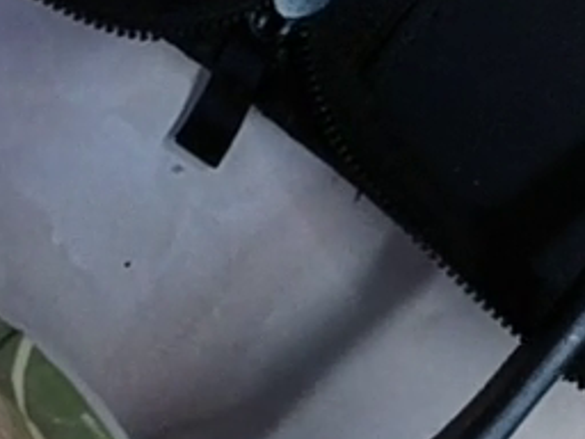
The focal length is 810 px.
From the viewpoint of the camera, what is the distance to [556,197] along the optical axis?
0.110 meters

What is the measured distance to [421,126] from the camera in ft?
0.381

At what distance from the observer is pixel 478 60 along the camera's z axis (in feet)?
0.372

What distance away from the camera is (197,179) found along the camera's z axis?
0.135 meters

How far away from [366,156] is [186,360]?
0.159ft

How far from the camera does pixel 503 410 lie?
0.096m

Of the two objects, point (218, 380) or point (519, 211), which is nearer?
point (519, 211)

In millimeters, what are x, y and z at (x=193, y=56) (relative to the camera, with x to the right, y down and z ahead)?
(-16, -26, 127)

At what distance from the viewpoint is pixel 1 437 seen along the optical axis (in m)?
0.120

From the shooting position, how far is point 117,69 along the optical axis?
0.451 feet

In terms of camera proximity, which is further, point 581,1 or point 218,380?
point 218,380

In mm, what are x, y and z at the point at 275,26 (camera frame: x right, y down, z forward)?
(-3, -29, 119)

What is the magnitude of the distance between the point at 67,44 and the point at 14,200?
0.030 m

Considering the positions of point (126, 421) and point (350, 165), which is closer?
point (350, 165)

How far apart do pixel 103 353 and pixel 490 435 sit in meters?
0.073

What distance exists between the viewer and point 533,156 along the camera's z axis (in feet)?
0.367
